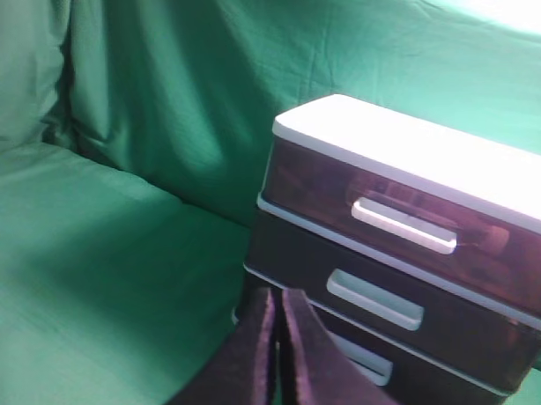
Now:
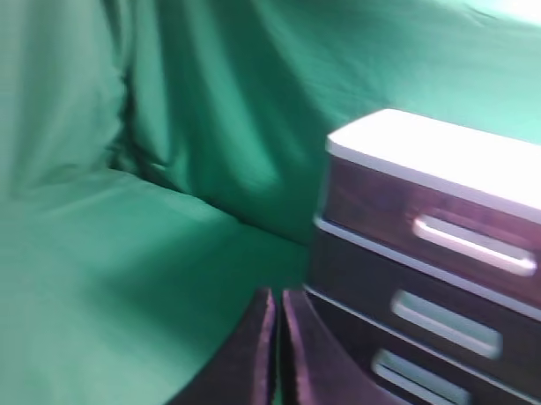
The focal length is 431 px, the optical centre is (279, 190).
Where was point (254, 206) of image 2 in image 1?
[198, 187]
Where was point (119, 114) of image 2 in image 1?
[56, 86]
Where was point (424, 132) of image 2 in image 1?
[366, 119]
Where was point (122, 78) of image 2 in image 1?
[61, 47]
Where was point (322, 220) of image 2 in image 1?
[266, 202]
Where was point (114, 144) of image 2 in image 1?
[50, 117]
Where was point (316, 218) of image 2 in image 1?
[260, 200]
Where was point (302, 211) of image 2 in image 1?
[247, 193]
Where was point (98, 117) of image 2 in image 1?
[31, 86]
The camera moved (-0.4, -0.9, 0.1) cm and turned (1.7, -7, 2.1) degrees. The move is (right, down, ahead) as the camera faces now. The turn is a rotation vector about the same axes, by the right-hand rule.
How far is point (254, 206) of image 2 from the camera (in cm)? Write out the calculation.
In image 1: (198, 187)
Lens distortion: small
With the camera's turn undone = (198, 187) rotated by (-1.7, 7, -2.1) degrees = (252, 202)
Disparity in y = 202 − 206 = -4 px, too small to triangulate
Estimated depth ≈ 84.7 cm
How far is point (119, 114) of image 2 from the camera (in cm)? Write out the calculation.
In image 1: (56, 86)
Lens distortion: small
With the camera's turn undone = (56, 86) rotated by (-1.7, 7, -2.1) degrees = (117, 111)
Disparity in y = 111 − 114 = -3 px, too small to triangulate
Estimated depth ≈ 96.2 cm
